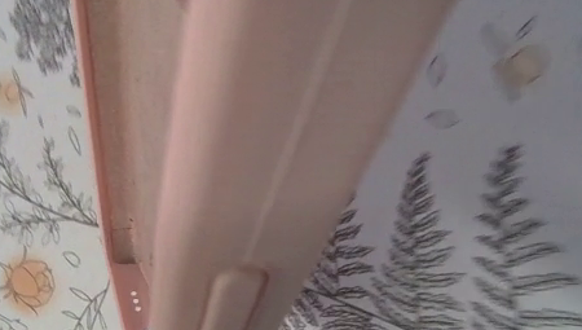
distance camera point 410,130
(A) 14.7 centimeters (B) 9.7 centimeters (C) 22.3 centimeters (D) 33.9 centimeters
A
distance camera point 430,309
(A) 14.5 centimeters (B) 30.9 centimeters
A
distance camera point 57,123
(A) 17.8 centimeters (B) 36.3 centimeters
A
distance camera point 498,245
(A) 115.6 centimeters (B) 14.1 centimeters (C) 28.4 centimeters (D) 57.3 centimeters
B
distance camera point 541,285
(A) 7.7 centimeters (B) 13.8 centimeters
B
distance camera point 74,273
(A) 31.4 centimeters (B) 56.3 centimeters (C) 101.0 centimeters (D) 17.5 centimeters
D
